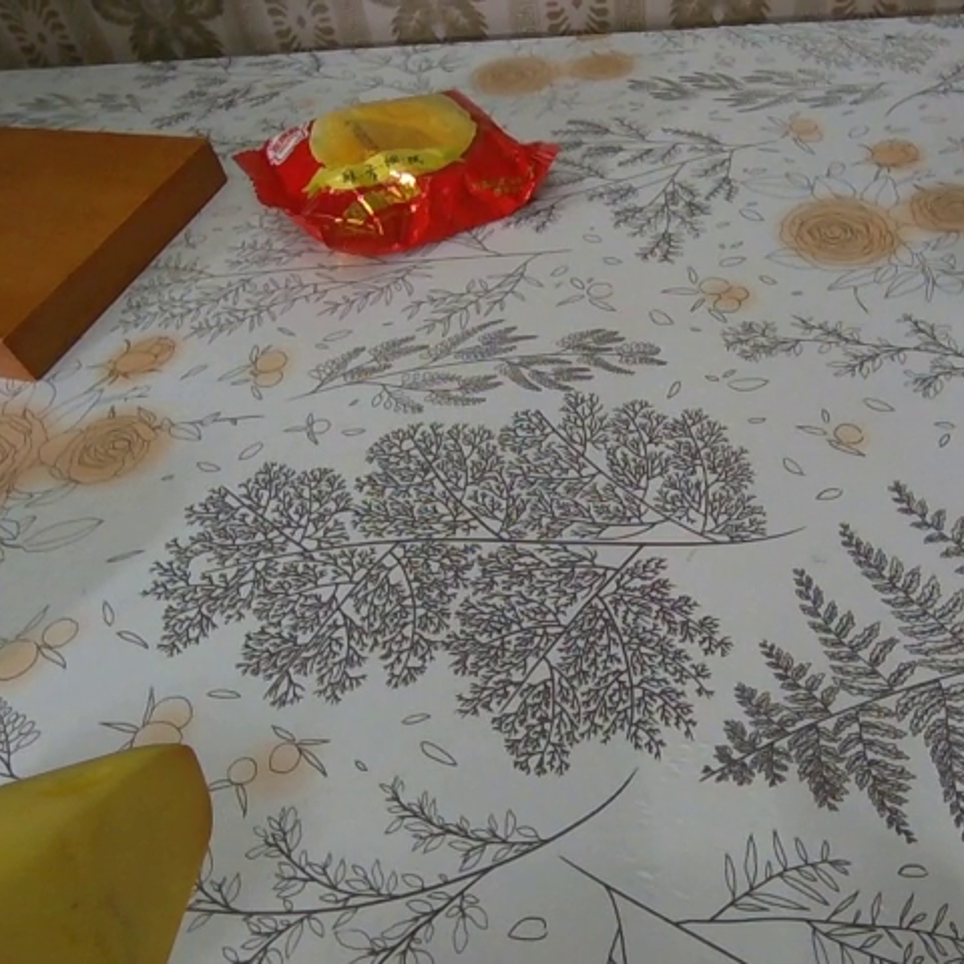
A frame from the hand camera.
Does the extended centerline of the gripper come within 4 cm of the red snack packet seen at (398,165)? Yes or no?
no

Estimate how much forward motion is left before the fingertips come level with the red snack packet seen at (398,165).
22.1 cm ahead.

